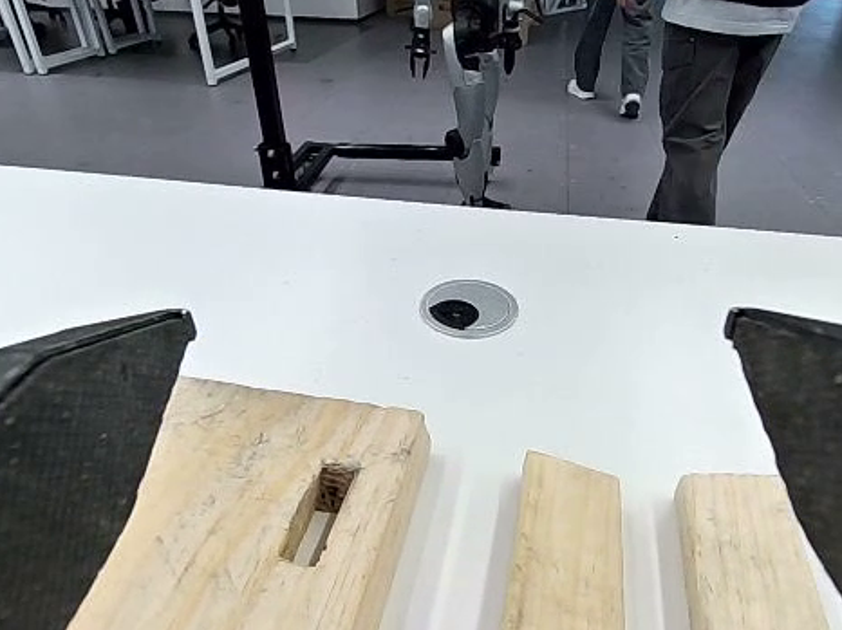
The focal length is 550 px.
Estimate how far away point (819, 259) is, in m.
0.379
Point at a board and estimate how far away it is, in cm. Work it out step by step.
Location: (564, 620)
Edges: (510, 571), (622, 571)
Span in the image = 622 − 510 = 112 px
Physical span ≈ 3.6 cm
Depth = focal length × physical span ÷ span in the image = 550 × 3.6 ÷ 112 = 17.7 cm
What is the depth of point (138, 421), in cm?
8.1
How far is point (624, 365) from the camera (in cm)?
28.8
